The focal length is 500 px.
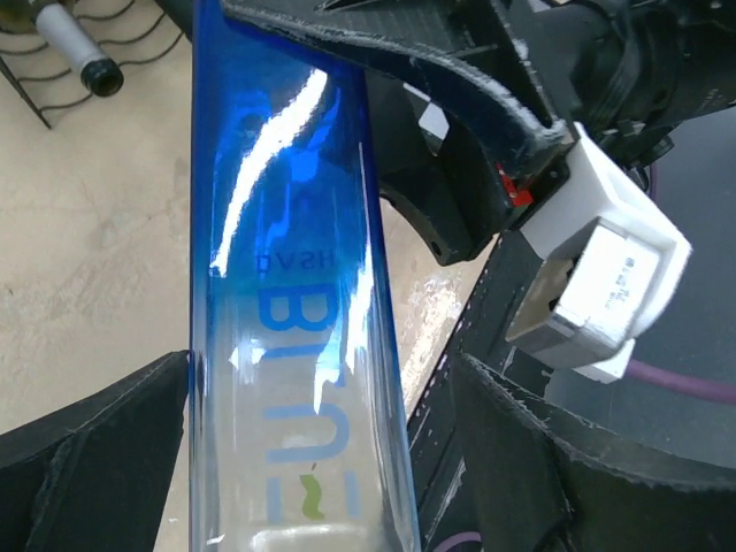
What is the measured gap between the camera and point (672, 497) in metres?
0.052

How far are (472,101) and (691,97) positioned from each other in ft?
0.359

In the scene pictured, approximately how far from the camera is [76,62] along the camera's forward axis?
13.61 inches

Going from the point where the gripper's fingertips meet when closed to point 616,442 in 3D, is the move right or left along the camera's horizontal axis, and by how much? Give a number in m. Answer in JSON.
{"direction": "right", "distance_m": 0.057}

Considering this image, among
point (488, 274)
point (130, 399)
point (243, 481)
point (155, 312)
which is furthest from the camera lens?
point (488, 274)

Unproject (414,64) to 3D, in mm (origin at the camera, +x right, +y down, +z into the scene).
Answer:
(14, -65, 153)

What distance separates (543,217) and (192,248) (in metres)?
0.123

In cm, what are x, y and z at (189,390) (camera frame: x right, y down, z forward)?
(-5.1, 3.2, 13.7)

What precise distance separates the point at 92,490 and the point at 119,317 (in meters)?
0.403

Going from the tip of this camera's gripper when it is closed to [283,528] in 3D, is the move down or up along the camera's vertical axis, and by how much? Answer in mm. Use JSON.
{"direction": "down", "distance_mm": 40}

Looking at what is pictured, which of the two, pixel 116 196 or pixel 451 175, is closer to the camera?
pixel 451 175

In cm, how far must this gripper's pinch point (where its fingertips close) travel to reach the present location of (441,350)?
38.0

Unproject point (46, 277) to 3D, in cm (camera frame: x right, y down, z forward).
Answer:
(-29.8, 0.1, 44.1)

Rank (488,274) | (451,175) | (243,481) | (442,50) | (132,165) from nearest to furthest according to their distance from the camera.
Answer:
(243,481)
(442,50)
(451,175)
(132,165)
(488,274)

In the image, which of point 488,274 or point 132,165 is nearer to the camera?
point 132,165

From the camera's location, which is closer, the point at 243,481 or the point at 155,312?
the point at 243,481

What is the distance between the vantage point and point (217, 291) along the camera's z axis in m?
0.140

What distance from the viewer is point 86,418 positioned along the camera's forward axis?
9.1cm

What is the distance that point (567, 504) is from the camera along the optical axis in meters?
0.075

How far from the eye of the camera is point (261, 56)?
164 millimetres

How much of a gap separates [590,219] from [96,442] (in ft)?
0.491

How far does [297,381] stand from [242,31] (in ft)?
0.389

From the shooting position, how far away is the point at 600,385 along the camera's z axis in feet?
1.747

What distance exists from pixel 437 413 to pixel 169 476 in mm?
389

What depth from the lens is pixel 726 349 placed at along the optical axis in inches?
23.21

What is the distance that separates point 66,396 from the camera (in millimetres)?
416

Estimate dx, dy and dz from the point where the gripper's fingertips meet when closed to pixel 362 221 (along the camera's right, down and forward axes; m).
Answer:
(0.013, -0.042, 0.004)
